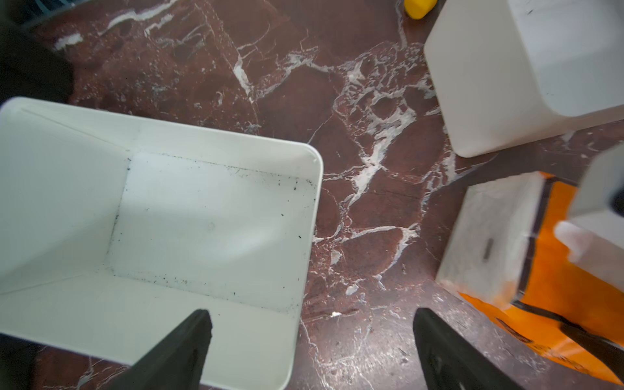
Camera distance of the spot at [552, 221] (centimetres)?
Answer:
14 cm.
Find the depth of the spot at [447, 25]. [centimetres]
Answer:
18 cm.
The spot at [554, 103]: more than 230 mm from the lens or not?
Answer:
No.
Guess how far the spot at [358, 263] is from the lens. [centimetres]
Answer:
21 cm.
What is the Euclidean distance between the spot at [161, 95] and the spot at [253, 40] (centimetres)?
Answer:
12 cm.
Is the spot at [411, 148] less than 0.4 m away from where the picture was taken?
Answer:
Yes.
